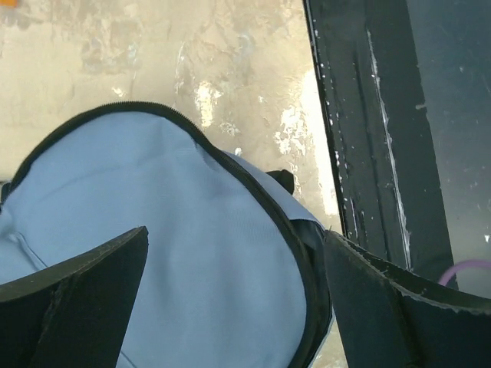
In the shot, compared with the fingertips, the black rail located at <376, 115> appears higher.
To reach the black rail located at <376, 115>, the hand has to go right.
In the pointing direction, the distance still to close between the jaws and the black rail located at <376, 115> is 21 cm.
